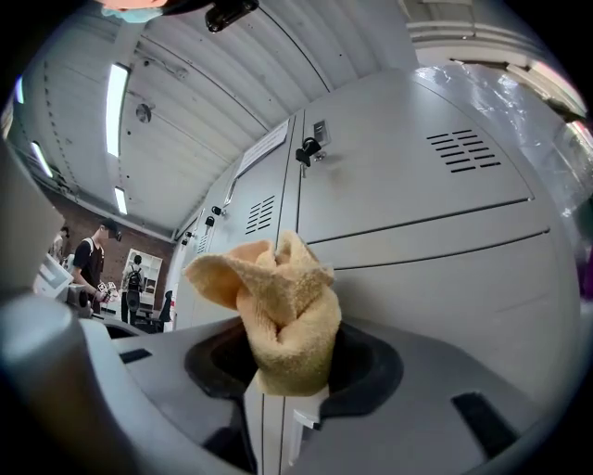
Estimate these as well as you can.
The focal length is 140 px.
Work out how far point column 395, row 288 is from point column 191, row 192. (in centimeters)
approximately 291.5 cm
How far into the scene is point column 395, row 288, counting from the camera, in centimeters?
approximately 8.9 cm
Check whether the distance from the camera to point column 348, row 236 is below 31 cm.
yes
